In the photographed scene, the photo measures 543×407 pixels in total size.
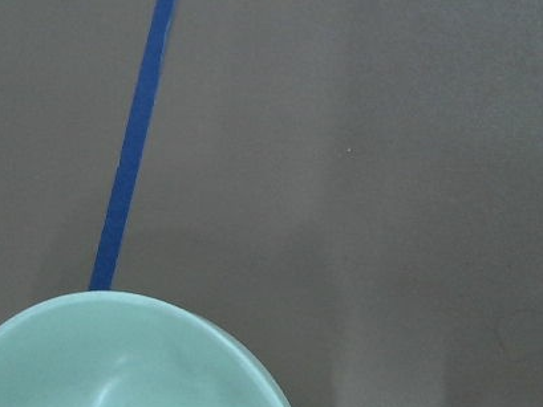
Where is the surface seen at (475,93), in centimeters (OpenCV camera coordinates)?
(7.4, -4.0, 22.8)

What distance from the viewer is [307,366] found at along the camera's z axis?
0.232 meters

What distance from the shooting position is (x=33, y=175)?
0.269 metres

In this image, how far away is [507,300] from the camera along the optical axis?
218mm

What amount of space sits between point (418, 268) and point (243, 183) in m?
0.075

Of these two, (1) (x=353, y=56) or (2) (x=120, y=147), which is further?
(2) (x=120, y=147)

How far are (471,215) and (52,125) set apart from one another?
179mm

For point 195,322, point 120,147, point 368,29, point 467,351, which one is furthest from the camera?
point 120,147

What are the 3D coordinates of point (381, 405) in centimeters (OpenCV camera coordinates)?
(4.1, 7.5, 22.4)

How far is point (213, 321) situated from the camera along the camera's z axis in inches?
9.56

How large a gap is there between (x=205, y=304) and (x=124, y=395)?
0.160 ft

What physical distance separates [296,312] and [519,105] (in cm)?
11.0

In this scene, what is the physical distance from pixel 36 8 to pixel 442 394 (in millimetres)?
236

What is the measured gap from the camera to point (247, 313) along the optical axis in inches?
9.43

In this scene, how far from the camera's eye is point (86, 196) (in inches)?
10.30

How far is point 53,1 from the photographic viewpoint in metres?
0.275

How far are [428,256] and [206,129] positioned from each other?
101mm

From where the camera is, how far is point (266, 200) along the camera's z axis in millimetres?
242

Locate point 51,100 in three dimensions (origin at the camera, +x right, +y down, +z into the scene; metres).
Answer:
(-0.097, -0.046, 0.270)

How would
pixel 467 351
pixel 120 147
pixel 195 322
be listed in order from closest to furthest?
1. pixel 195 322
2. pixel 467 351
3. pixel 120 147

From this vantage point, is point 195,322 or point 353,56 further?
point 353,56

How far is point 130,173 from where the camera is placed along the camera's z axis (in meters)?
0.258
